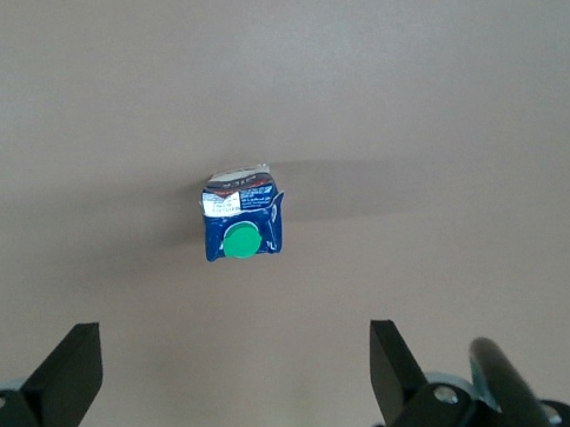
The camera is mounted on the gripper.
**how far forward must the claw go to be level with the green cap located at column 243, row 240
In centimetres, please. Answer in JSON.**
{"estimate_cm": 23.9}

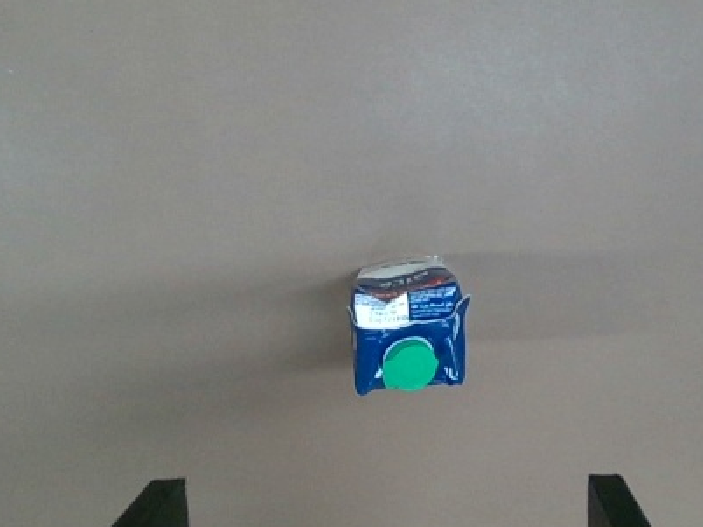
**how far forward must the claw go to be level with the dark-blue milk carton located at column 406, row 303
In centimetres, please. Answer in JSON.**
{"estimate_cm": 25.0}

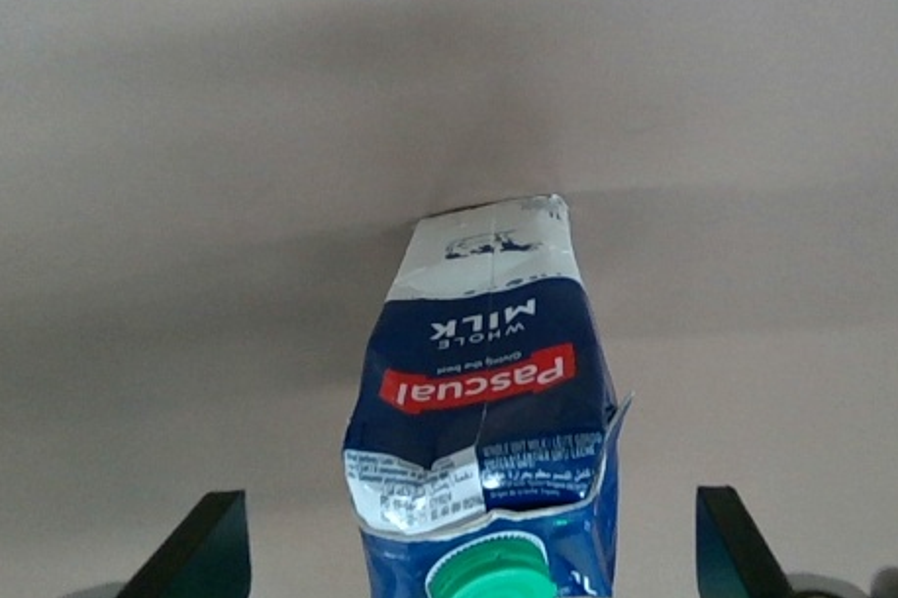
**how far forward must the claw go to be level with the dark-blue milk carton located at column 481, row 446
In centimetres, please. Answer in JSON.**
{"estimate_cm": 1.8}

